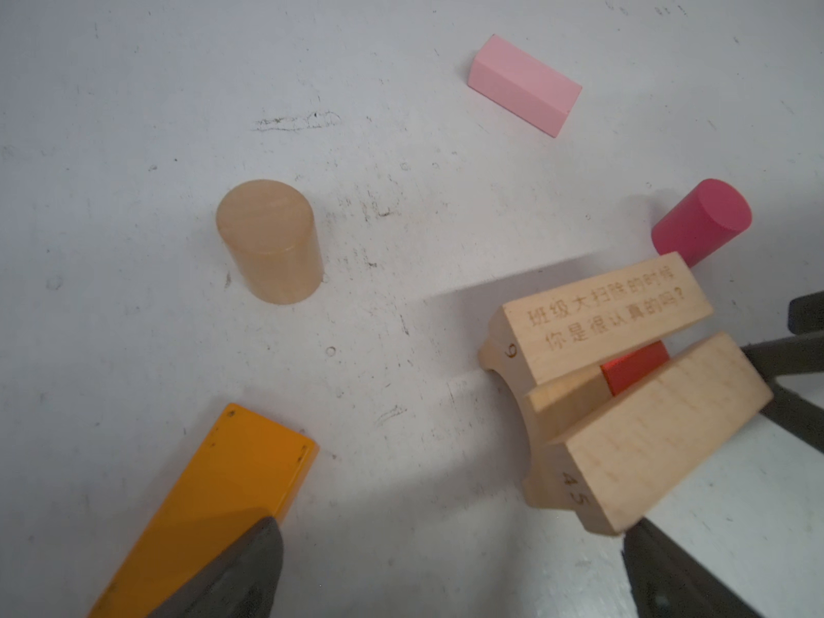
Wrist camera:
Which way should I push the pink bar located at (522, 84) to get it farther from the tan cylinder located at (264, 217): right or left, from the camera's view?
Options: left | right
Answer: right
Seen from the wrist camera, if the arm fetches the pink bar and brings it back to the gripper's starting point, is the trip back a move to the left?
Options: yes | no
Answer: yes
Was the camera aimed too far right to have the tan cylinder located at (264, 217) centred?
Options: no | yes
Answer: yes
Suppose a leash fixed at the camera lets a toy go as far as the pink bar at most. Could the toy get to the tan cylinder located at (264, 217)?
Options: yes | no
Answer: yes
